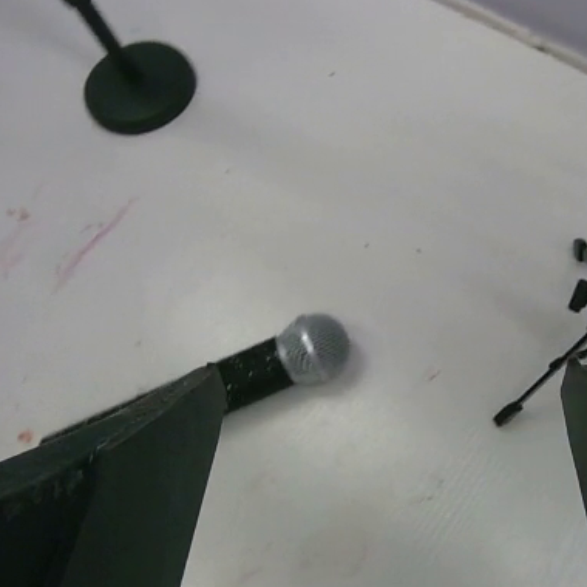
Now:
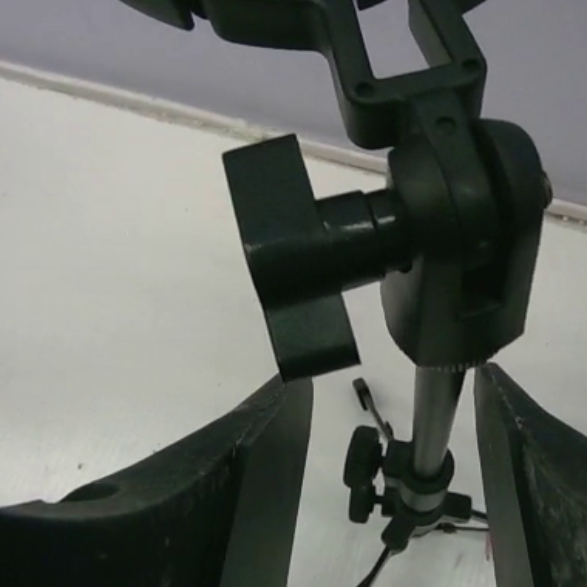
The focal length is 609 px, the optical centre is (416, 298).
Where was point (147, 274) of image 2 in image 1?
[435, 128]
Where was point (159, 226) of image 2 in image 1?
[449, 95]
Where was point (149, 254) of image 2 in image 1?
[438, 114]
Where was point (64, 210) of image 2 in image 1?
[382, 70]
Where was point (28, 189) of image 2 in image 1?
[359, 49]
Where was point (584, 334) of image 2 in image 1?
out of view
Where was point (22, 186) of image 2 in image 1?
[355, 46]
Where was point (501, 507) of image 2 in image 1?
on the gripper
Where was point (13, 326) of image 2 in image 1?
[336, 143]
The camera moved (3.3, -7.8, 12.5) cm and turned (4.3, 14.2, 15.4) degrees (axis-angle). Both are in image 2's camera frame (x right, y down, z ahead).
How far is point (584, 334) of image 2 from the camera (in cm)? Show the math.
Match in image 1: out of view, so can't triangulate
Depth by eye ≈ 40.4 cm
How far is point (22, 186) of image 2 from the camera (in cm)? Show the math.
Match in image 1: (355, 46)
Lens distortion: too large to triangulate
Depth by eye ≈ 45.0 cm
